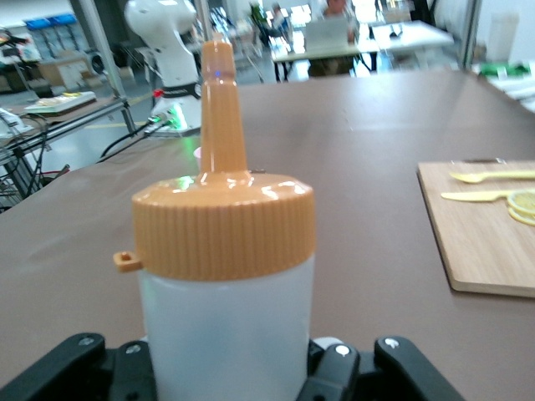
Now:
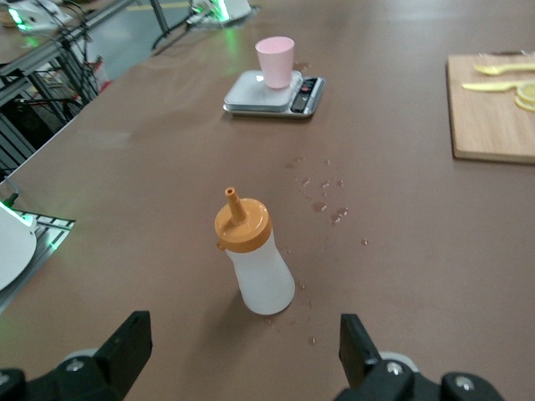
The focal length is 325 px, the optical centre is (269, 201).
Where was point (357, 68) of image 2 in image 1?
[318, 176]
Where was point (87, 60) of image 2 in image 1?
[41, 168]
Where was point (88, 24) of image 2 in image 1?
[49, 134]
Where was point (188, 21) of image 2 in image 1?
[145, 130]
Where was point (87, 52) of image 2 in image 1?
[42, 160]
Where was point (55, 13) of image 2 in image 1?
[14, 124]
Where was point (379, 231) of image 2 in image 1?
out of view
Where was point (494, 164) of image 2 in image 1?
[511, 302]
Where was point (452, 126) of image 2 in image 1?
[441, 245]
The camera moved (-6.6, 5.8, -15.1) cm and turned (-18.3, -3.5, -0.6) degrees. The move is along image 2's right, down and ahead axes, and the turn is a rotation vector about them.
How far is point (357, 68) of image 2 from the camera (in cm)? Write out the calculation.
In image 1: (318, 176)
Lens distortion: small
Corrected for the turn = (318, 176) rotated by (18.3, 3.5, 0.6) degrees = (344, 65)
Parallax in x = 344 − 357 = -13 px
Pixels from centre = 344 − 269 = 75 px
Depth = (focal length × move right − pixels from centre × move ahead) / parallax = (325 × (-6.6) − 75 × (-15.1)) / (-13) = (-2145 − (-1132.5)) / (-13) = -1012.5 / (-13) = 77.9 cm
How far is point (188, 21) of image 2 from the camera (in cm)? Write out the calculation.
In image 1: (145, 130)
Lens distortion: small
Corrected for the turn = (145, 130) rotated by (18.3, 3.5, 0.6) degrees = (154, 10)
Parallax in x = 154 − 188 = -34 px
Pixels from centre = 154 − 269 = -115 px
Depth = (focal length × move right − pixels from centre × move ahead) / parallax = (325 × (-6.6) − (-115) × (-15.1)) / (-34) = (-2145 − 1736.5) / (-34) = -3881.5 / (-34) = 114.2 cm
